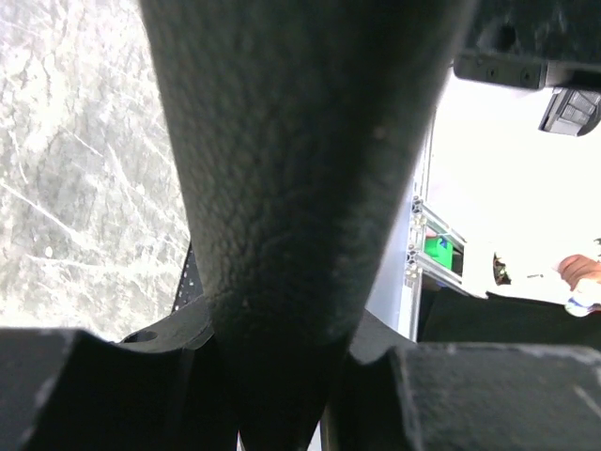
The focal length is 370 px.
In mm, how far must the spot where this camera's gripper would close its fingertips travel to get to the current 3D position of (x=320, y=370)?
77

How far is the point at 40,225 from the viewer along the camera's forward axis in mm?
331

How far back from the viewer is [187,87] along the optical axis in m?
0.048

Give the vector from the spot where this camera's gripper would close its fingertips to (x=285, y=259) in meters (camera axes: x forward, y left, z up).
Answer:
(-0.093, -0.004, 0.013)

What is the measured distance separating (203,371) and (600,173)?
3.887 feet

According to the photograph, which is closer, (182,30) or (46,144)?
(182,30)

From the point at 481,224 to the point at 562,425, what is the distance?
1095mm

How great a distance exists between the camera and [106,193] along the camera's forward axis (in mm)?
373

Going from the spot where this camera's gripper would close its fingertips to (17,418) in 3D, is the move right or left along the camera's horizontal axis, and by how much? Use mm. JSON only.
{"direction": "left", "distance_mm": 17}

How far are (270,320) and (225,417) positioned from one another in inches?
1.53

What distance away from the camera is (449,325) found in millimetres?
1014

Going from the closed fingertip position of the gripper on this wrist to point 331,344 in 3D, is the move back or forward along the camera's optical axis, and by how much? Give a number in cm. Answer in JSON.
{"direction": "back", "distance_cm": 8.0}

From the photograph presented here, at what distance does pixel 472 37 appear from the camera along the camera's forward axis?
10.3 cm

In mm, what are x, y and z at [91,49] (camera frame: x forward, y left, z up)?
(372, 212, 182)

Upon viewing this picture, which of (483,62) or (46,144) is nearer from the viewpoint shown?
(483,62)

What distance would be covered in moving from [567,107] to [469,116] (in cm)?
48.6

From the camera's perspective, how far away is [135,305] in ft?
1.268

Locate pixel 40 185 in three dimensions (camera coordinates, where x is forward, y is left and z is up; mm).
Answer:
(333, 236, 39)

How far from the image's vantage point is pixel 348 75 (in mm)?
40

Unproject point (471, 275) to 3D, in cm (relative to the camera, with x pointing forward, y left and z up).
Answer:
(97.7, -46.1, -12.8)

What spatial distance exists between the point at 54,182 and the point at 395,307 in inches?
24.95

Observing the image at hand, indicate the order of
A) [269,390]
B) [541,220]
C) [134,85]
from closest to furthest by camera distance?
1. [269,390]
2. [134,85]
3. [541,220]

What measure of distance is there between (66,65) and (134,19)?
4.00 inches

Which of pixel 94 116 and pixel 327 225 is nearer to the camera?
pixel 327 225

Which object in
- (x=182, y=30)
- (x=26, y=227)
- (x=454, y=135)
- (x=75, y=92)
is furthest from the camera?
(x=454, y=135)

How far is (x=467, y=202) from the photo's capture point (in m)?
1.031

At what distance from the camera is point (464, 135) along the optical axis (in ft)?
3.425
